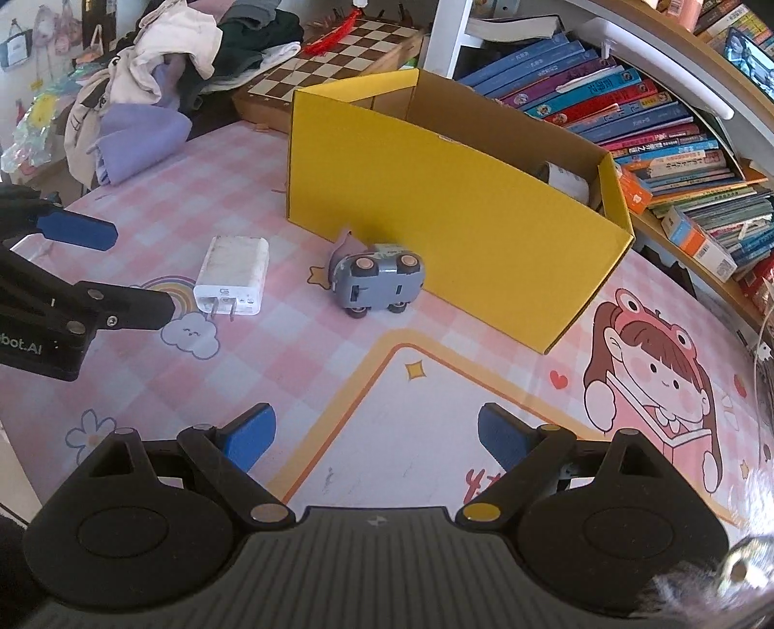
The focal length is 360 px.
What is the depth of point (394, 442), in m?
0.193
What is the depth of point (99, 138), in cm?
30.1
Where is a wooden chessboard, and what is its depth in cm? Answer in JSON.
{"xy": [377, 47], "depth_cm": 40.7}
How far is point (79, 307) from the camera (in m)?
0.096
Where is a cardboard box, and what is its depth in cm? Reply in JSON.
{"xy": [407, 158], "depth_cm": 20.5}
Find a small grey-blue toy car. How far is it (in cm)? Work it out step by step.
Position in the image: (385, 276)
Edges: (331, 286), (424, 273)
Size in pixels = sqrt((424 - 331)^2 + (286 - 273)^2) = 94 px
Physical size ≈ 6.0 cm
Depth = focal length * physical size / size in pixels = 360 * 6.0 / 94 = 23.0 cm
